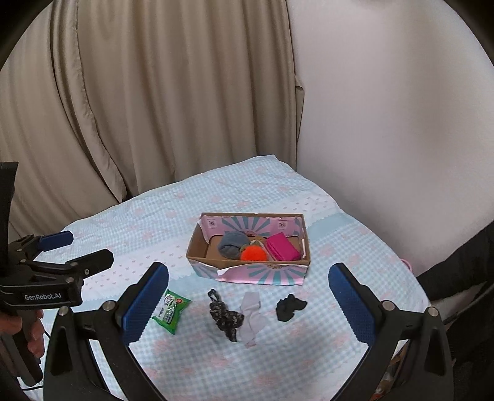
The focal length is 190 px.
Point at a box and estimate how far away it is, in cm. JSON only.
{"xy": [218, 269], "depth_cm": 45.7}
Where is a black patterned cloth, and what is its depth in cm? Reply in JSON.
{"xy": [228, 320], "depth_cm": 38.5}
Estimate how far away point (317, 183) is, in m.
1.021
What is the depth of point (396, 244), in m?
0.599
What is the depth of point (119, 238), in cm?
65.3
